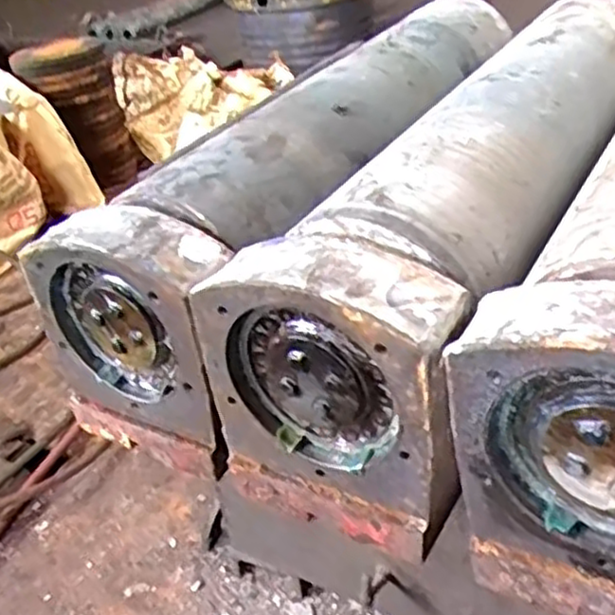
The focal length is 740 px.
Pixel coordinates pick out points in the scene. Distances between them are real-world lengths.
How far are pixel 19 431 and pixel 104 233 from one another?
0.790 m

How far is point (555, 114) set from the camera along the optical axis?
24.63 inches

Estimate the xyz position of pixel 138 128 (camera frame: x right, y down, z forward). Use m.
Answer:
(-0.564, -0.599, 2.462)

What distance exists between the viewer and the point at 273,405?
50.9 centimetres

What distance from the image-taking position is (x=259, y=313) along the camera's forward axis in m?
0.457

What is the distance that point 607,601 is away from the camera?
0.411m

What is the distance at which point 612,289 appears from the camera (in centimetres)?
37.1

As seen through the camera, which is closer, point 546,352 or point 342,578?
point 546,352

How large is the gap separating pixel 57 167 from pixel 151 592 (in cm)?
150.3

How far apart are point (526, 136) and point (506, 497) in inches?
11.63

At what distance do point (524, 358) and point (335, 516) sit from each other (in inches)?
7.63

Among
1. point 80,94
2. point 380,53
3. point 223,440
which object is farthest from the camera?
point 80,94

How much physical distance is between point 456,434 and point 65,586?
2.461 feet

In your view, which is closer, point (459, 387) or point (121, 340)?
point (459, 387)

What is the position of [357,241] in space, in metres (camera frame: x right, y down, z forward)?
(0.031, -0.041, 0.457)

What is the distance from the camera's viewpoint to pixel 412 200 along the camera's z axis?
48.2cm

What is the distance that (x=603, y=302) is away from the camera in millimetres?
365

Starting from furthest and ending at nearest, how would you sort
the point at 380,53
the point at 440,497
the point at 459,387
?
the point at 380,53 > the point at 440,497 > the point at 459,387

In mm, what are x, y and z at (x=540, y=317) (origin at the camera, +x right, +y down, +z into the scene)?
(116, 5, 372)

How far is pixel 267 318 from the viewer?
46.0cm

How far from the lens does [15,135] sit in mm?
2118

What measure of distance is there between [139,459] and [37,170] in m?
1.270

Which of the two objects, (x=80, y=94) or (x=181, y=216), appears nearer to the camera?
(x=181, y=216)
